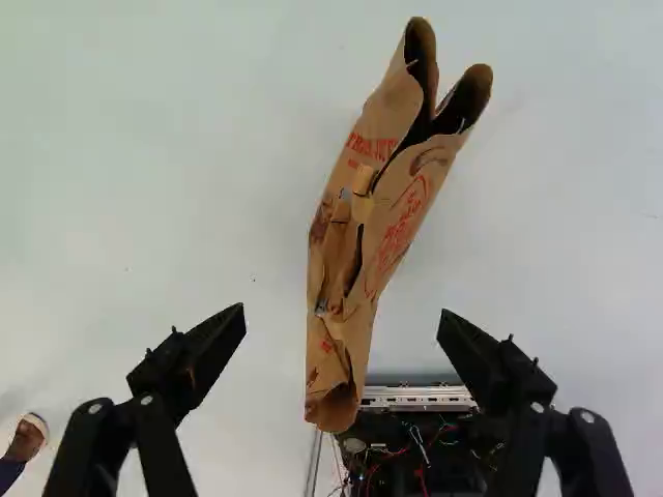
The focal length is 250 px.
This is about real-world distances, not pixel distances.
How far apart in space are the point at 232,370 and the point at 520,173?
0.879 metres

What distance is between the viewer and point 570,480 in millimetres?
93

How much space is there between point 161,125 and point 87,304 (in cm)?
58.7

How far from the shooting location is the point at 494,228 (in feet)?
1.692

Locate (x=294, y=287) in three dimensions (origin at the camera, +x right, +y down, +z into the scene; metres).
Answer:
(-0.116, 0.074, 0.614)

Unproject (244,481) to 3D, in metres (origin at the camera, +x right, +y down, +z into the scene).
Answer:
(-0.382, 0.887, 0.953)

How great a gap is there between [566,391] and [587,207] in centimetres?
50.8

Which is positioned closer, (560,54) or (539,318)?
(560,54)

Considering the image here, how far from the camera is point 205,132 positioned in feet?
1.639

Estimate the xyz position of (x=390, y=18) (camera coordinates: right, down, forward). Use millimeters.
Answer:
(80, -400, 407)

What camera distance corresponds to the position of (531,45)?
40.0cm

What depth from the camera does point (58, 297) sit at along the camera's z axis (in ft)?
2.311

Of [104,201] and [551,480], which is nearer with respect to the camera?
[104,201]

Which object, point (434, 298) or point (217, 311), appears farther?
point (217, 311)

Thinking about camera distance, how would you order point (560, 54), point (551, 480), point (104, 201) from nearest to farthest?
point (560, 54) < point (104, 201) < point (551, 480)

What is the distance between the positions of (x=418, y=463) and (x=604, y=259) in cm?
61.1

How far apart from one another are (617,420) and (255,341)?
1068 millimetres

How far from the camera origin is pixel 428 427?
1.969 feet

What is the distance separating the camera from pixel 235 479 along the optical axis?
37.54 inches

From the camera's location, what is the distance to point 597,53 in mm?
394

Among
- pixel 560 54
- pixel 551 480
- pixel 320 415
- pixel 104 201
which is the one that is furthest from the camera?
pixel 551 480

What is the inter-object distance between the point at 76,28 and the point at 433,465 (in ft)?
3.864

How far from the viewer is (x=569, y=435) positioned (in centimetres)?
9.8
